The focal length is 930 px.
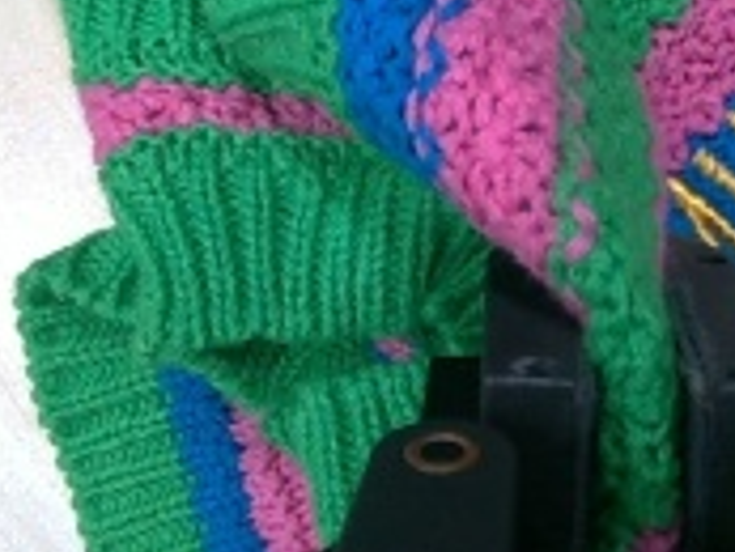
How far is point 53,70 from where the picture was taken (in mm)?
142

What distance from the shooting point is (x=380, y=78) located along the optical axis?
0.085 m

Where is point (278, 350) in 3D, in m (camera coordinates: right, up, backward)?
(-0.009, -0.008, -0.101)

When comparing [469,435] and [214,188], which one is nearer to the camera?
[469,435]

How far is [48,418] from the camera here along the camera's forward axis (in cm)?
11.2

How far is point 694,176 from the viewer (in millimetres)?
93

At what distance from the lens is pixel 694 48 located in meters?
0.094

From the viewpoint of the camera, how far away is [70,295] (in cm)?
10.1

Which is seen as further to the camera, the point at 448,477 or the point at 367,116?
the point at 367,116

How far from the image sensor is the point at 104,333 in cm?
10.5

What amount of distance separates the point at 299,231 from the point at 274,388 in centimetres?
1.7

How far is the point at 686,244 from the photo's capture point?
9.2 centimetres

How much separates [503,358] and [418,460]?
0.041ft

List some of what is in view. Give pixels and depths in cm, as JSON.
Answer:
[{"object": "sweater", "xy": [630, 2], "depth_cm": 9.5}]

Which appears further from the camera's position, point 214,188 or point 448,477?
point 214,188

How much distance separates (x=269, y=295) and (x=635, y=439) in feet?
0.130

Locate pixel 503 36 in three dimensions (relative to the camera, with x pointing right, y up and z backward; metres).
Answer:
(0.013, 0.022, -0.085)

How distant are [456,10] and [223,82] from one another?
2.7 cm
